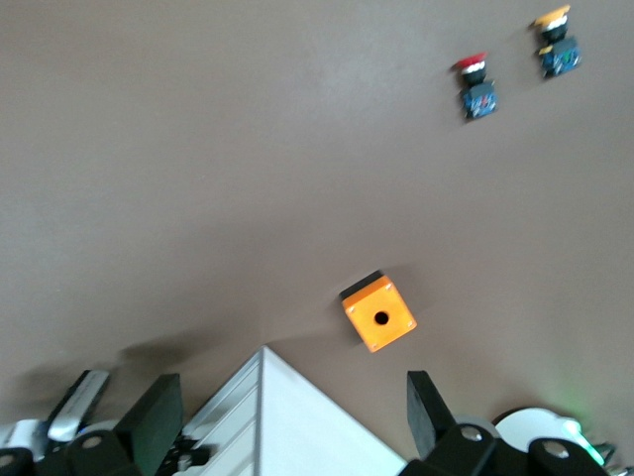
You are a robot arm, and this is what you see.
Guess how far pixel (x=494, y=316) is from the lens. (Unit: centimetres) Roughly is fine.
61 centimetres.

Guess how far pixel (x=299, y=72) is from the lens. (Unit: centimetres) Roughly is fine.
50 centimetres.

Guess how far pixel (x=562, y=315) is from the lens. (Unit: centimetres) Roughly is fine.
62 centimetres.

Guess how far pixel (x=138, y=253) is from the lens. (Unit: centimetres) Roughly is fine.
54 centimetres.

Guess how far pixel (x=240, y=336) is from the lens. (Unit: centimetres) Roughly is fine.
58 centimetres.

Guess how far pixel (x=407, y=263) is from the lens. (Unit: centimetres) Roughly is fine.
57 centimetres.

